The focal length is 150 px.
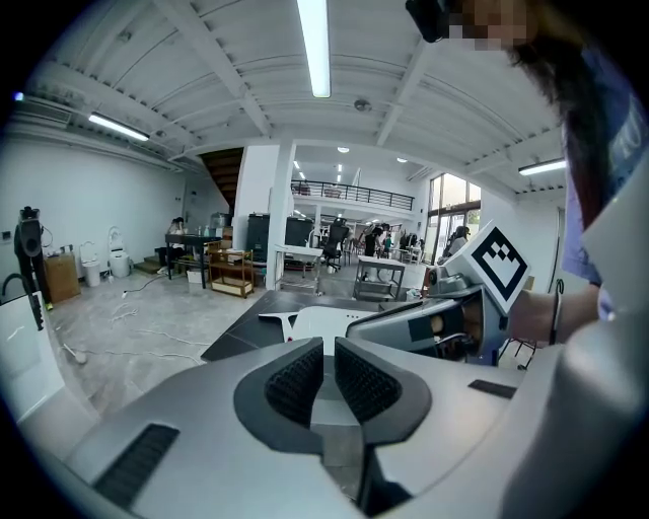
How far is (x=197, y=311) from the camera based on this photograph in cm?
153.4

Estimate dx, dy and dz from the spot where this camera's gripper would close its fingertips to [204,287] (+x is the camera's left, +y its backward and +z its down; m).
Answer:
(2.062, -2.031, 0.381)

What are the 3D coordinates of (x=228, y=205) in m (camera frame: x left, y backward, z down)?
(3.110, -4.188, -1.772)

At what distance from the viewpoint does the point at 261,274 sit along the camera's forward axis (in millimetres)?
2601

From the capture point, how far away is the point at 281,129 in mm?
2131

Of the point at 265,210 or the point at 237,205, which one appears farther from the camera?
the point at 265,210

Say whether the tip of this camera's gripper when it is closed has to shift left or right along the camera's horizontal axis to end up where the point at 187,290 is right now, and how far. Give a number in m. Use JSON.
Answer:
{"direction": "left", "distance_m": 2.292}

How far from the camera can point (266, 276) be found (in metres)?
2.593

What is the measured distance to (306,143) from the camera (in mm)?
2280

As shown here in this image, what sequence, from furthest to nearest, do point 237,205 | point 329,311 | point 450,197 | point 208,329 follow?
point 450,197
point 237,205
point 208,329
point 329,311

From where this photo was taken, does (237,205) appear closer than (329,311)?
No

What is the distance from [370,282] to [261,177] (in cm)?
319.9

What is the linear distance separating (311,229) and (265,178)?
1837mm

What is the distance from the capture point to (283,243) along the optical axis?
104.57 inches

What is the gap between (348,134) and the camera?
2.116 meters

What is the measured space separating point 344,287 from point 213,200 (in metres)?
4.917

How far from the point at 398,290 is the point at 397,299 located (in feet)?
0.522

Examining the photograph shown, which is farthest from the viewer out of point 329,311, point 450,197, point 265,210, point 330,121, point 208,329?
point 450,197

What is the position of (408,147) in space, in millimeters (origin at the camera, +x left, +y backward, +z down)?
(-1399, -2124, -1985)

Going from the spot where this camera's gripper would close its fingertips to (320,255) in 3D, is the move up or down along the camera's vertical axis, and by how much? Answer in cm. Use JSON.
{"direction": "up", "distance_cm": 13.6}

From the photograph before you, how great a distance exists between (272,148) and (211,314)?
146.11 inches

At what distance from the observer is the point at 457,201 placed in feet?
14.204

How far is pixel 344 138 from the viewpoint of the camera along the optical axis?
213.3 cm

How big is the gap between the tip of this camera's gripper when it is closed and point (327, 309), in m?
0.544

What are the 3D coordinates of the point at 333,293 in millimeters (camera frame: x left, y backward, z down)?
(-103, -2800, 596)

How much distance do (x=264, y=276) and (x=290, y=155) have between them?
2153mm

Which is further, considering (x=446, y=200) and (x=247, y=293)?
(x=446, y=200)
